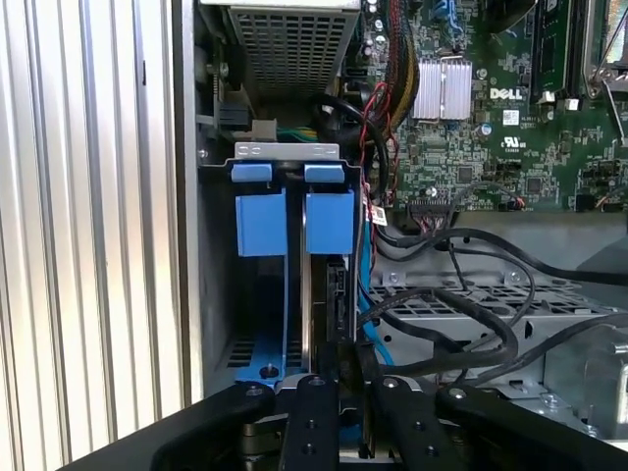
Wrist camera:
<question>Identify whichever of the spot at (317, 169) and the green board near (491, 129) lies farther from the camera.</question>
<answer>The farther one is the green board near (491, 129).</answer>
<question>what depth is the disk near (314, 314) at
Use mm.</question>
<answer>178 mm or so.</answer>
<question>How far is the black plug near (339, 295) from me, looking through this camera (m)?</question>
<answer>Approximately 0.177 m.</answer>
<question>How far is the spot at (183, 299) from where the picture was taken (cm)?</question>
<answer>15.9 cm.</answer>
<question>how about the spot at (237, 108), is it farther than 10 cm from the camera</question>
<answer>Yes.</answer>
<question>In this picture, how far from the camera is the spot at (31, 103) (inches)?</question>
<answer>Estimated at 11.8 in.</answer>
